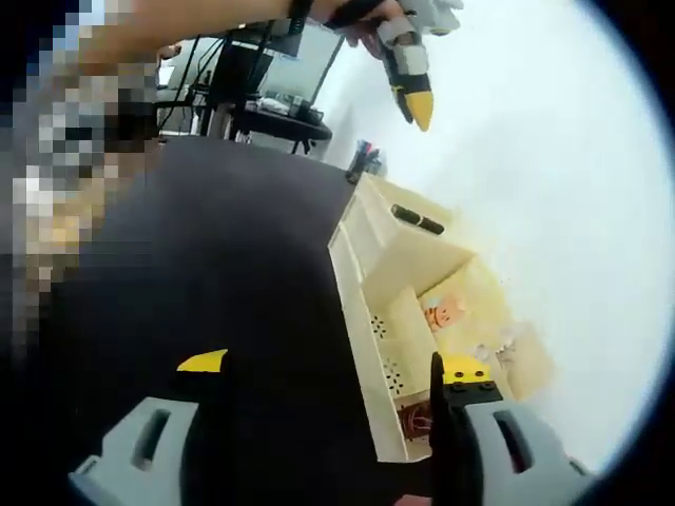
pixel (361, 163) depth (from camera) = 66.2 cm
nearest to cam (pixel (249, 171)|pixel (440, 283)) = Pixel (440, 283)
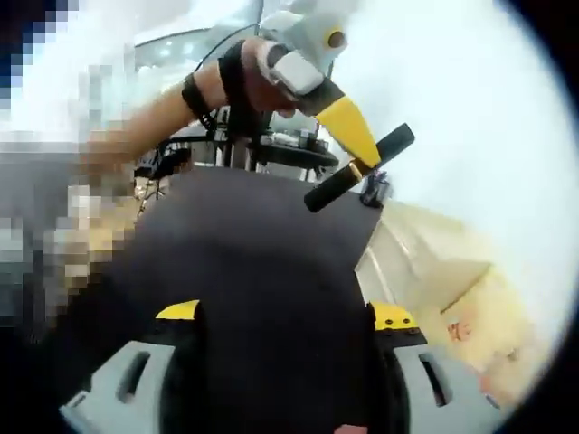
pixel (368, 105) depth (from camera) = 85.6 cm
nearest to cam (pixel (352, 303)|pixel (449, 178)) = Pixel (352, 303)
